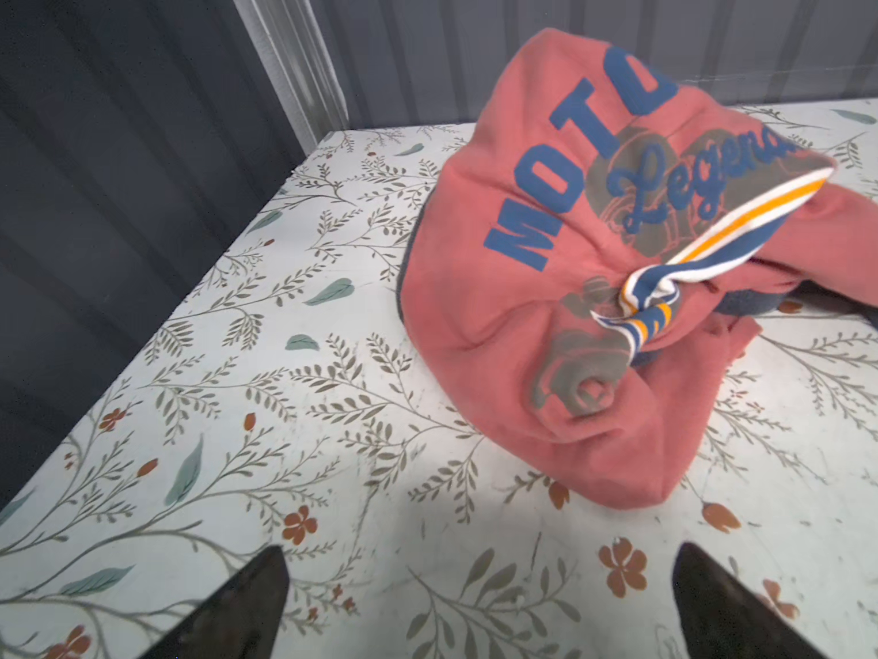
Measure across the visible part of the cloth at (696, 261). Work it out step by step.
True span ~ 14.1 cm
Opposite edges: (559, 480), (776, 135)
Span in pixels = sqrt((776 - 559)**2 + (480 - 135)**2) = 408 px
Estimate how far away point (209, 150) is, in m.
0.320
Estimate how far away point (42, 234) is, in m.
0.225
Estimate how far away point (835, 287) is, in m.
0.145
